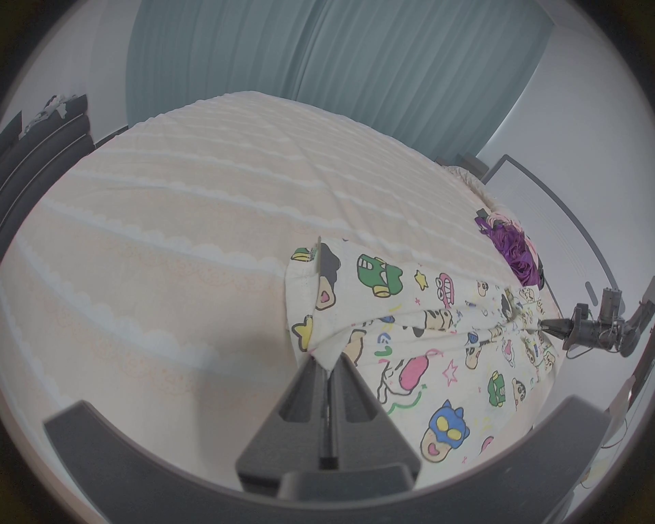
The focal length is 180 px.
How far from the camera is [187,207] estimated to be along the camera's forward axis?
14.4cm

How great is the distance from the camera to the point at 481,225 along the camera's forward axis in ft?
1.620

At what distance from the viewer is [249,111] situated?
1.353ft

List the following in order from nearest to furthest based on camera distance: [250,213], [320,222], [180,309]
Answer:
[180,309]
[250,213]
[320,222]

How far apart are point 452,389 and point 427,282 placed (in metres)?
0.109

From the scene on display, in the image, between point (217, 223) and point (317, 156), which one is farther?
point (317, 156)

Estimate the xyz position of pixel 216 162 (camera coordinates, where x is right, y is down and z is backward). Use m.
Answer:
(-0.155, -0.140, -0.202)

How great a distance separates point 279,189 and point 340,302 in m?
0.160

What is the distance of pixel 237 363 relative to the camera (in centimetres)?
9.1

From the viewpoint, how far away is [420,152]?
1.278 meters

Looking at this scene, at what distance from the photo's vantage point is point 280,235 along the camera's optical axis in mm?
163

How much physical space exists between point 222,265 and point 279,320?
6.2 cm

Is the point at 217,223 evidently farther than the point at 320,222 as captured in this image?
No

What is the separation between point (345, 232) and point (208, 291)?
0.147 metres

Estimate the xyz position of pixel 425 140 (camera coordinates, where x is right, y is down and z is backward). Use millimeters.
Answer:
(830, -1026, -1188)

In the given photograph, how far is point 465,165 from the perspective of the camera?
4.231 feet

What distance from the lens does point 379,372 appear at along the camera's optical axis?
0.366ft

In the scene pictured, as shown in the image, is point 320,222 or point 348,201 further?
point 348,201

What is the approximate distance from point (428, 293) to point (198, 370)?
7.92 inches

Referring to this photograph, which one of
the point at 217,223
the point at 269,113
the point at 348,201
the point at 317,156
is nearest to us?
the point at 217,223

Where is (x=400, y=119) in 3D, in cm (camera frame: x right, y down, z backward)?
(57.1, -110.6, -107.8)

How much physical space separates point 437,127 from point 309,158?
1531 millimetres

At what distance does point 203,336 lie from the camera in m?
0.092
